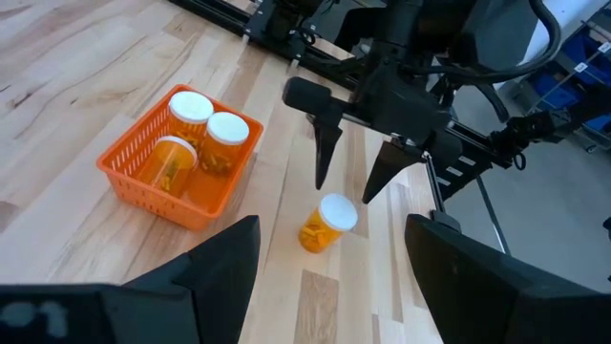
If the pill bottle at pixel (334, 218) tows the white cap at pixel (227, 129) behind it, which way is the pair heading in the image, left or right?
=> Right.
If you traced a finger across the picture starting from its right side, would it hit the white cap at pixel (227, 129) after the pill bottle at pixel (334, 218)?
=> Yes.
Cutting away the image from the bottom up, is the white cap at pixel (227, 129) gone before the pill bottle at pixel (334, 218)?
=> No.
